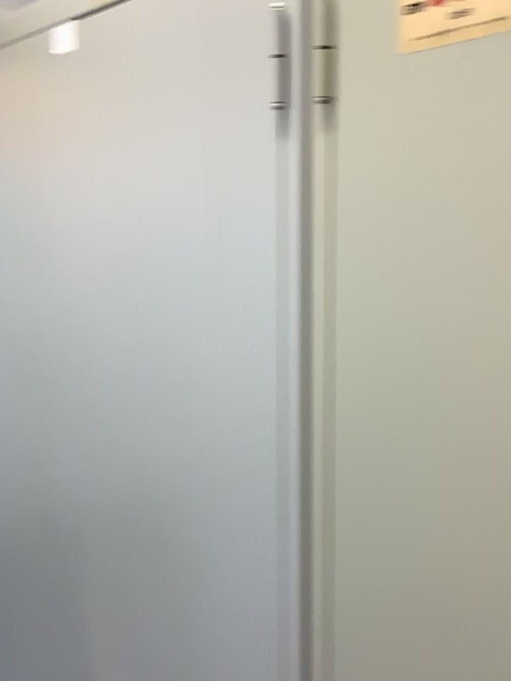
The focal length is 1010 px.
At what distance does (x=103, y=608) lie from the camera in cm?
133

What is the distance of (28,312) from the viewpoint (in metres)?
1.50

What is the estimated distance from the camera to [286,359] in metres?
0.97

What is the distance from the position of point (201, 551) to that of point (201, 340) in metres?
0.23

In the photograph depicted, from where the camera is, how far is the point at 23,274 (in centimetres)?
152

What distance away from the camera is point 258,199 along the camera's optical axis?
3.24 ft

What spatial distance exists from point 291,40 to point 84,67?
543 mm

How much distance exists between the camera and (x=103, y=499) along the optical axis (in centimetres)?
131

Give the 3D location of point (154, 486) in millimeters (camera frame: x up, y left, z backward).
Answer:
(-171, 118, -1179)

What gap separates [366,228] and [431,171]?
0.09 m

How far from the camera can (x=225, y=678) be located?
1.07 meters

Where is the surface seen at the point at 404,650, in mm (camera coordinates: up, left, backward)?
(-260, -125, -835)

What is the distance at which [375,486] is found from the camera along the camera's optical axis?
0.86 meters

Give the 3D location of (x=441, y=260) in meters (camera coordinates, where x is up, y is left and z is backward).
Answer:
(0.06, -0.14, -0.77)

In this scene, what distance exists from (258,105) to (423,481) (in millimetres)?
406

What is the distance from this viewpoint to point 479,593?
0.74 metres

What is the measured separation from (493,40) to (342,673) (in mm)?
573
